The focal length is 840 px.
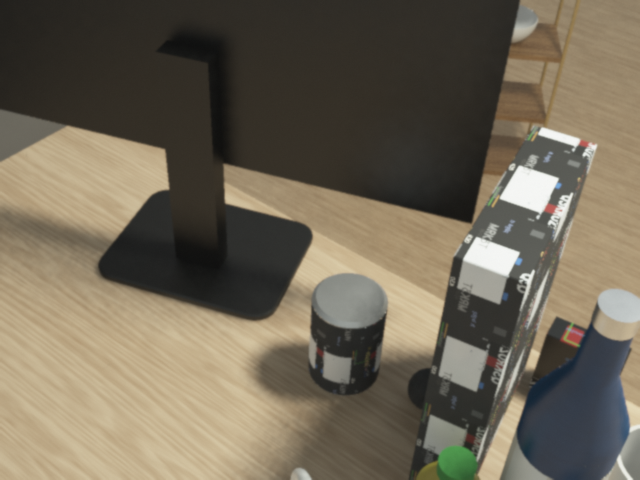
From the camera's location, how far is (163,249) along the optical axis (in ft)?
3.248

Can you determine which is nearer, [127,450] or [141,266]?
[127,450]

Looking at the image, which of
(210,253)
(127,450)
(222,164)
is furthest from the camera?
(210,253)

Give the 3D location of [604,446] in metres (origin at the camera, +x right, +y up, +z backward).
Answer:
(0.200, -0.146, -0.590)

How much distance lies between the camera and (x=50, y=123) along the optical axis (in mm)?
1159

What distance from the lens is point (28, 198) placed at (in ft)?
3.494

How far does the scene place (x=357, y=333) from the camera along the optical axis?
30.94 inches

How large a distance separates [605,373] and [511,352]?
3.57 inches

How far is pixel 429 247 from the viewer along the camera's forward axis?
91.71 inches

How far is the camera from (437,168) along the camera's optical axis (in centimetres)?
81.1

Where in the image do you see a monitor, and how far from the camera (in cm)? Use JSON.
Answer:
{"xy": [265, 111], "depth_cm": 83.6}

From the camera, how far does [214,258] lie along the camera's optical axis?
0.959 meters

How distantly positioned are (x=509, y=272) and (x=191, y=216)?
450 mm

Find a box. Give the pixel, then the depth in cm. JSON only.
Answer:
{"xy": [500, 296], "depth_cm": 58.4}

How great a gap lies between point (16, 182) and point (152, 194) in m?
0.183

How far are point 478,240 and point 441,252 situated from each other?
173.4cm

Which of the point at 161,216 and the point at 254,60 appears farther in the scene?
the point at 161,216

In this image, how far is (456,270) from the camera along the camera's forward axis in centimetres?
59.0

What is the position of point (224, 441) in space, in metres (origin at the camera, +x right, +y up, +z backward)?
(-0.092, -0.194, -0.807)
